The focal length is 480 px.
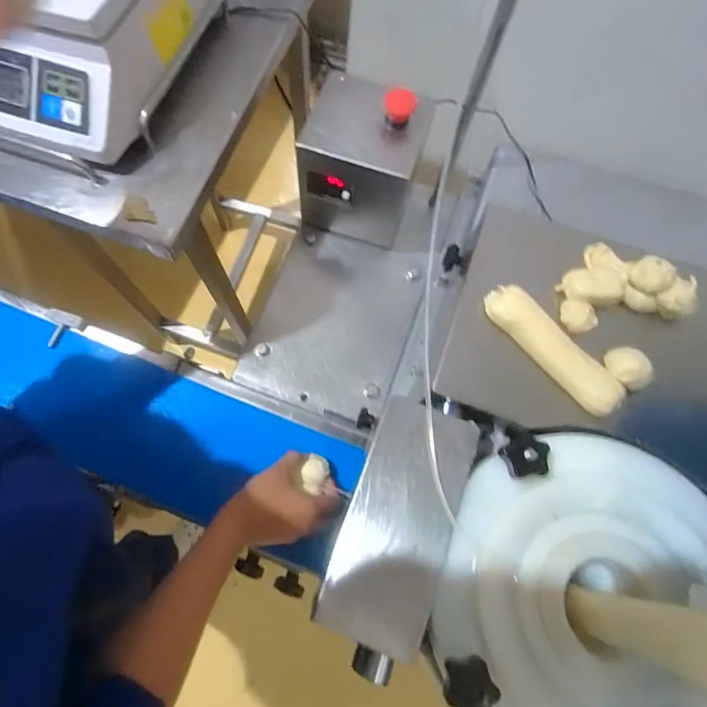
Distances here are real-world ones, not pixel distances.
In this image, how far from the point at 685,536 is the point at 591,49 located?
0.669 metres

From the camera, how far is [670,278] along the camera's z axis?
1.563 ft

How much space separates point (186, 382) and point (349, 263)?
29.6 cm

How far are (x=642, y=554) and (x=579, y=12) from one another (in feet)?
2.332

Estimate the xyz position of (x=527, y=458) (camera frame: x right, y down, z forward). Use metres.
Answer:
(0.141, 0.086, 0.418)

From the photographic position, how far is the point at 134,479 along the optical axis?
59.0 centimetres

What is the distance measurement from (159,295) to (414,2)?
994 millimetres

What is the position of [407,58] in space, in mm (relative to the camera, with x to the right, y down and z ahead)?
(122, -697, 1119)

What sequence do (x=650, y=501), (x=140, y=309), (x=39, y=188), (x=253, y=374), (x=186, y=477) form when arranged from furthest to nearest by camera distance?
(x=140, y=309)
(x=253, y=374)
(x=186, y=477)
(x=39, y=188)
(x=650, y=501)

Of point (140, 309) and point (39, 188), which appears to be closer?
point (39, 188)

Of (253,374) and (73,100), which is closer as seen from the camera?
(73,100)

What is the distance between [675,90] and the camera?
72.5 centimetres

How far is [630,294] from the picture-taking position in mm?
494

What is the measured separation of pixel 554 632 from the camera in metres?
0.400

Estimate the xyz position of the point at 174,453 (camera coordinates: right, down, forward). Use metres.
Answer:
(-0.226, 0.125, 0.594)

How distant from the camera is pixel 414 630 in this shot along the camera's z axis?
0.400 m

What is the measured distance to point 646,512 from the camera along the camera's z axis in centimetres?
43.1

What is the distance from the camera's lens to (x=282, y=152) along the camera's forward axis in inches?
59.24

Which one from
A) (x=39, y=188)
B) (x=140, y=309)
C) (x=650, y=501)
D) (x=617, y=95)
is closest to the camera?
(x=650, y=501)

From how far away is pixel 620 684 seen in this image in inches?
15.19

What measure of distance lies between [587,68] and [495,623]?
755mm

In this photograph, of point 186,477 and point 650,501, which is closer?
point 650,501

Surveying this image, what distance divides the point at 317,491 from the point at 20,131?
499 millimetres
